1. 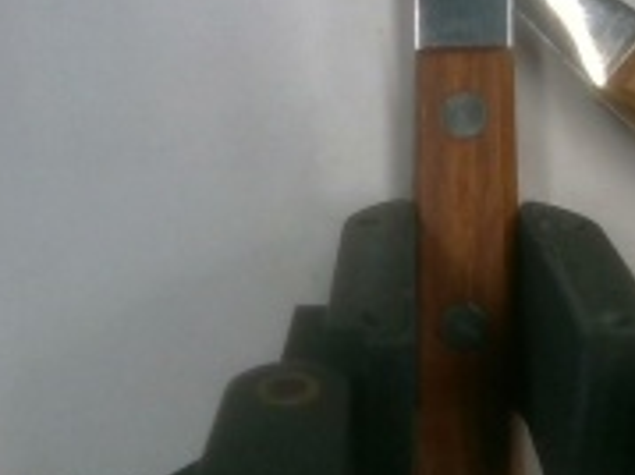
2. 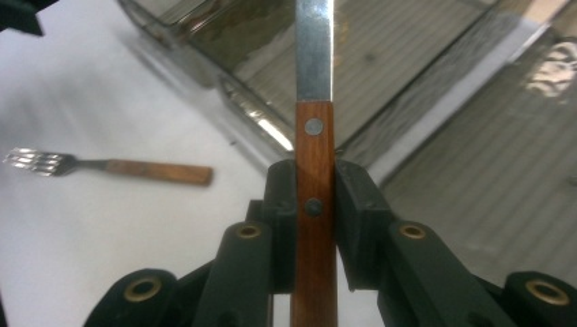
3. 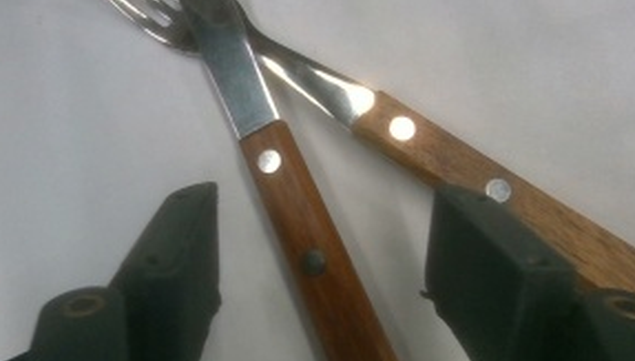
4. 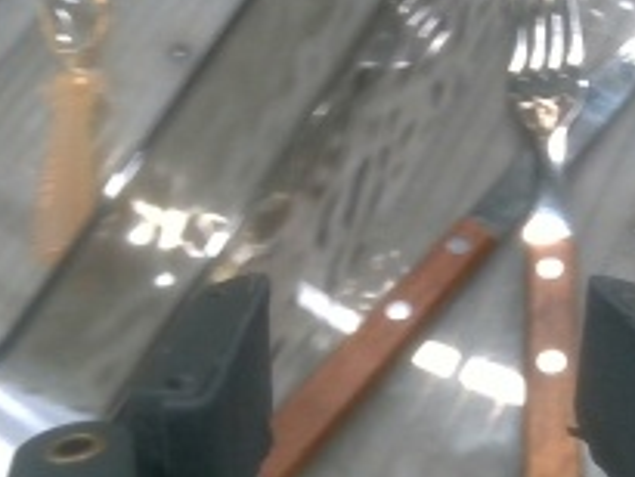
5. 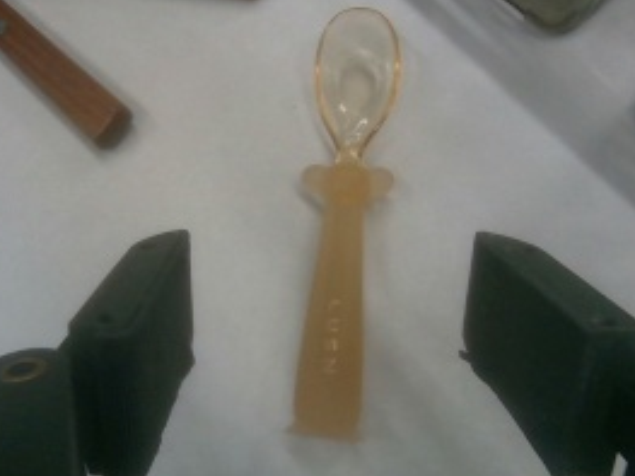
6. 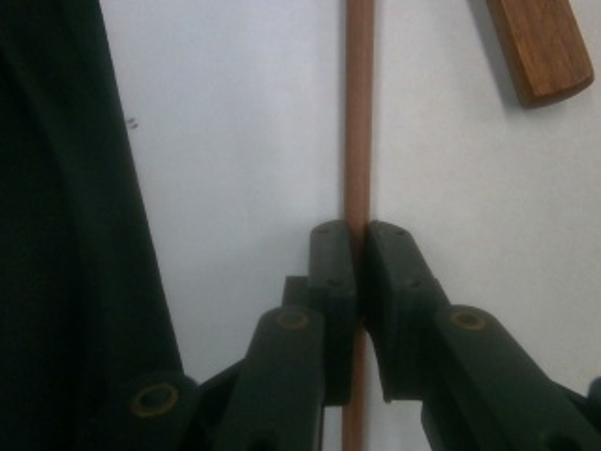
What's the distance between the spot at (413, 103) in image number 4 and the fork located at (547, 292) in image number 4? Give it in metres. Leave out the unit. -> 0.082
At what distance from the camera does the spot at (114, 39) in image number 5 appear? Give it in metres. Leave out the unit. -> 0.186
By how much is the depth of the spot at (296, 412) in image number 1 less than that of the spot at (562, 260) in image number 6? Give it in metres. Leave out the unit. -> 0.041
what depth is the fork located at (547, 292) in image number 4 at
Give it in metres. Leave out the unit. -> 0.188
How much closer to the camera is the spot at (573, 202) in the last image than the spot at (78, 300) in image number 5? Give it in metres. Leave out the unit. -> 0.055
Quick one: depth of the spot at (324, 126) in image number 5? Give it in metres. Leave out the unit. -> 0.174
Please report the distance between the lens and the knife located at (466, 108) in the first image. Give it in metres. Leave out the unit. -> 0.086
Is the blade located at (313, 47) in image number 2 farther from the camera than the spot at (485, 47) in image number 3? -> No.
